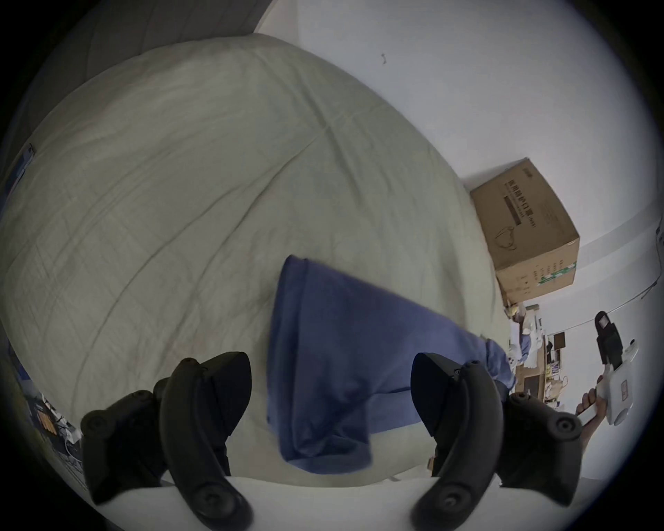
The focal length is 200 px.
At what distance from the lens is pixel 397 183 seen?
0.352 m

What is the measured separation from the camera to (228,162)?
165 millimetres

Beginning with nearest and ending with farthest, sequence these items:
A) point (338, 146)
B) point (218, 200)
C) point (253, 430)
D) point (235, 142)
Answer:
point (253, 430), point (218, 200), point (235, 142), point (338, 146)

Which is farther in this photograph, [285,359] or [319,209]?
[319,209]

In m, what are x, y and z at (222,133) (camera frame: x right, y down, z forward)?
(-0.127, -0.153, 0.170)

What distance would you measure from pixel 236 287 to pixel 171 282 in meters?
0.050

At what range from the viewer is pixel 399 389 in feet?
0.593

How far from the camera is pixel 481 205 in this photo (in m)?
0.912

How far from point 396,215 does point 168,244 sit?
302 millimetres

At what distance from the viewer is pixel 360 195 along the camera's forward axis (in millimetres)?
263

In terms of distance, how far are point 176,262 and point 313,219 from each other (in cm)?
13.6

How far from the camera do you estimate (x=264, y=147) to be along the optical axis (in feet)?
0.646

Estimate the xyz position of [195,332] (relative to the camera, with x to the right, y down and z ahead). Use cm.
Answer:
(-9.5, 4.6, 11.0)

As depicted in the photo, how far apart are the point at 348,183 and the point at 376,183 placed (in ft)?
0.226

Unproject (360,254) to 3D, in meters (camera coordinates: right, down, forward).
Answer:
(0.033, -0.013, 0.223)

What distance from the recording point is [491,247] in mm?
775

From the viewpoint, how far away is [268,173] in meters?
0.188

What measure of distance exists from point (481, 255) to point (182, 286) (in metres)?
0.834

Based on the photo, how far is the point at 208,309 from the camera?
120mm

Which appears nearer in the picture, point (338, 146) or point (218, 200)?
point (218, 200)

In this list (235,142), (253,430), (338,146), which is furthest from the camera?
(338,146)

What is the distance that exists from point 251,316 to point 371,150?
0.367 meters

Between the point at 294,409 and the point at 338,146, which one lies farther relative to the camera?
the point at 338,146
